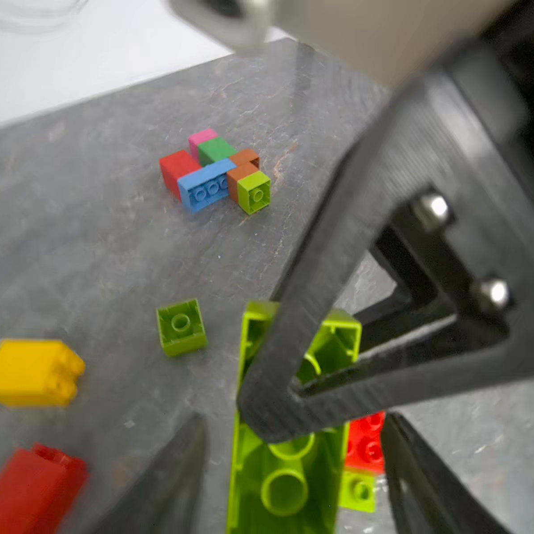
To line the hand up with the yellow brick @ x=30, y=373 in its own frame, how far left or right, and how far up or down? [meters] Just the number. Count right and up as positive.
[-0.170, -0.056]

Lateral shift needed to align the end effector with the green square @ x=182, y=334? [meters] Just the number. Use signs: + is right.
-0.087

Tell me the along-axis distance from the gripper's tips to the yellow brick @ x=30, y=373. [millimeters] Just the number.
81

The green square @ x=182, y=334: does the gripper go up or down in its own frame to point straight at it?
down

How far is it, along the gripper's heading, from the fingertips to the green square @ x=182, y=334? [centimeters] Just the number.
12.3

